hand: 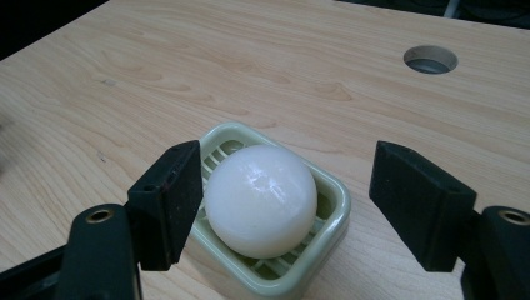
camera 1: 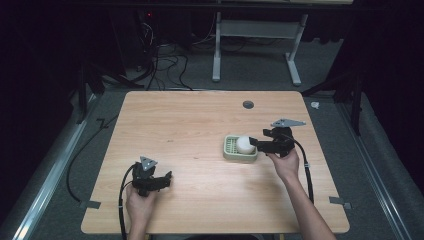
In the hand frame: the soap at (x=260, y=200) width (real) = 6.3 centimetres.
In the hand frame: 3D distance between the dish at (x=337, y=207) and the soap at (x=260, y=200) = 4.9 centimetres.
